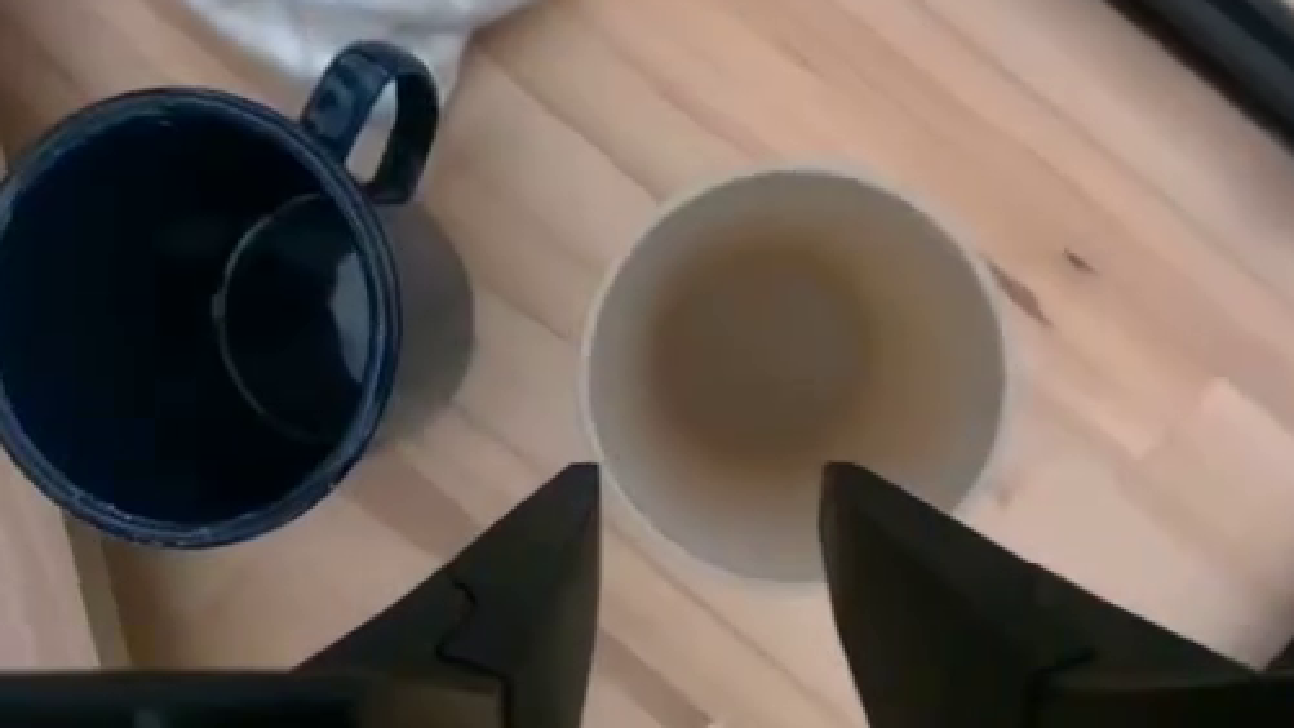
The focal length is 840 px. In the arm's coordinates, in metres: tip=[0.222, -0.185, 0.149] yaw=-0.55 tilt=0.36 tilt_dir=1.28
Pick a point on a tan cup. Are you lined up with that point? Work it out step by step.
Tan cup: pixel (794, 373)
Going straight down, the gripper lands at: (726, 402)
Gap right in the picture ≈ 0.021 m
Gap up in the picture ≈ 0.010 m
Picture right, in the arm's axes = (cos(yaw), sin(yaw)) = (cos(-0.55), sin(-0.55)) = (0.853, -0.523)
Picture up, in the arm's axes = (-sin(yaw), cos(yaw)) = (0.523, 0.853)
Move = gap right × picture right + gap up × picture up = 0.021 × (0.853, -0.523) + 0.010 × (0.523, 0.853) = (0.023, -0.002) m
Target = tip + move = (0.222, -0.185) + (0.023, -0.002) = (0.245, -0.187) m
Length of the move = √(0.023² + (-0.002)²) = 0.023 m
Lined up (within 0.02 m)? 0.023 ≥ 0.02, so no
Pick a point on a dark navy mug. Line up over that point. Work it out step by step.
Dark navy mug: pixel (187, 321)
Going straight down, the gripper lands at: (726, 402)
Gap right in the picture ≈ -0.163 m
Gap up in the picture ≈ 0.025 m
Picture right, in the arm's axes = (cos(yaw), sin(yaw)) = (cos(-0.55), sin(-0.55)) = (0.853, -0.523)
Picture up, in the arm's axes = (-sin(yaw), cos(yaw)) = (0.523, 0.853)
Move = gap right × picture right + gap up × picture up = -0.163 × (0.853, -0.523) + 0.025 × (0.523, 0.853) = (-0.126, 0.107) m
Target = tip + move = (0.222, -0.185) + (-0.126, 0.107) = (0.096, -0.078) m
Length of the move = √((-0.126)² + 0.107²) = 0.165 m
Lined up before moving (within 0.02 m)? 0.165 ≥ 0.02, so no
